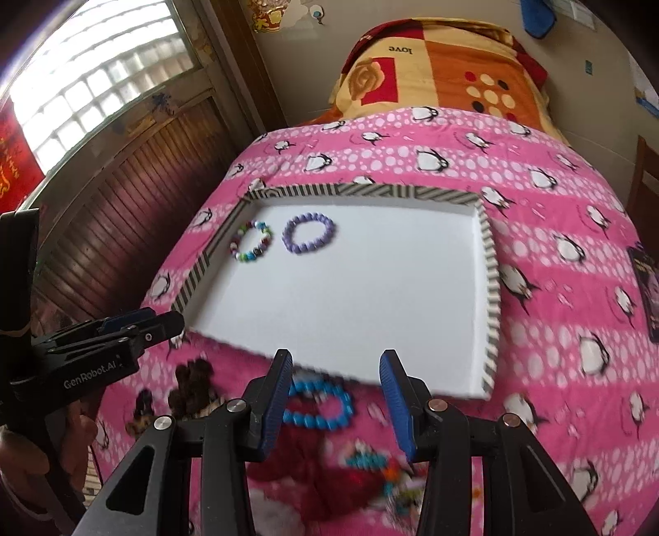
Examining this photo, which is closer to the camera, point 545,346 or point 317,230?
point 545,346

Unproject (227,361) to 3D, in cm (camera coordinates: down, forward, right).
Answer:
(7.2, 24.5, -10.9)

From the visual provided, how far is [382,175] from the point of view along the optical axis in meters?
0.351

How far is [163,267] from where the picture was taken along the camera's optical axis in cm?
35.9

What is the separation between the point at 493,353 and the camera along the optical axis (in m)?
0.155

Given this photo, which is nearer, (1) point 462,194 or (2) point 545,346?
(2) point 545,346

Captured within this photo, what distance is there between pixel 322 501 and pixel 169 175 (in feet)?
2.120

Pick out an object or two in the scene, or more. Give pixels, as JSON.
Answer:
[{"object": "pink blanket", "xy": [556, 206]}, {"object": "blue bracelet", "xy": [319, 402]}]

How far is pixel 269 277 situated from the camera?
0.952ft

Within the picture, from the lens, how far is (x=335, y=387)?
0.667ft

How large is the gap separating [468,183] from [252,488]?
449mm

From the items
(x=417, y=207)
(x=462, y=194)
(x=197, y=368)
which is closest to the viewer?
(x=197, y=368)

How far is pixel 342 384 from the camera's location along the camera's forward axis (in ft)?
0.678

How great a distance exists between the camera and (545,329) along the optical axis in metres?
0.181

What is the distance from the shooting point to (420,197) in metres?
0.278

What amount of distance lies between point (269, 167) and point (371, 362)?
1.282ft

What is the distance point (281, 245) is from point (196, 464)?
277 millimetres

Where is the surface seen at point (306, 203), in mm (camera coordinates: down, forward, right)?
(-126, 342, -36)
